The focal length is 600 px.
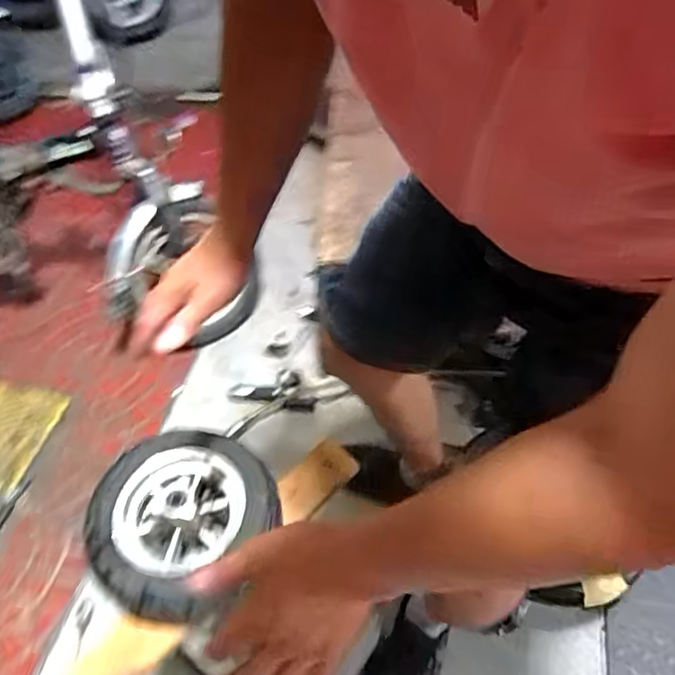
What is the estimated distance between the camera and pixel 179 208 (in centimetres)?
130.2

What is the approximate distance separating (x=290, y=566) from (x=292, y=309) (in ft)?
3.49

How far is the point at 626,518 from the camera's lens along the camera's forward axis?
241 millimetres

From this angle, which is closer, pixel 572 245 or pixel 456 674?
pixel 572 245

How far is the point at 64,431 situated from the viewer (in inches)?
51.06

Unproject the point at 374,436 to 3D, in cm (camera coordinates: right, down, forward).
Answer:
(8.1, 22.1, 132.3)

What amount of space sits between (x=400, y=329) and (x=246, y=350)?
2.457 ft

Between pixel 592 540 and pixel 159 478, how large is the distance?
64.4cm

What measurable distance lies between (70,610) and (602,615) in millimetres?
929

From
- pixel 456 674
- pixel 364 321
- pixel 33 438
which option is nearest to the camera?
pixel 364 321

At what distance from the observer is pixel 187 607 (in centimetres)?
67.0

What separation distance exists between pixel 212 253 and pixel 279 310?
903 millimetres

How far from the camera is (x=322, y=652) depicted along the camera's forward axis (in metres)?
0.47

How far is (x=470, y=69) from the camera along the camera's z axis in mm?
265

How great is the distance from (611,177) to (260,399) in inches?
44.15

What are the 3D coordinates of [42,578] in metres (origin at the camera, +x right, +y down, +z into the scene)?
(-0.544, 0.443, 1.075)

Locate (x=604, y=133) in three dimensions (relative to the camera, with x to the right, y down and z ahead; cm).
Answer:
(9.8, -7.5, 22.4)

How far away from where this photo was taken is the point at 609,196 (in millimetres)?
282

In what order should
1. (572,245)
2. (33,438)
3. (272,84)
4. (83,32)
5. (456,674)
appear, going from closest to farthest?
(572,245) < (272,84) < (456,674) < (83,32) < (33,438)

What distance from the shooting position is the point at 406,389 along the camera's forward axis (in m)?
0.90

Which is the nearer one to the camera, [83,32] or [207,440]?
[207,440]

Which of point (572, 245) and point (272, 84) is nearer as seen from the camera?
point (572, 245)

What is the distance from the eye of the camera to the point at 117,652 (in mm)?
691
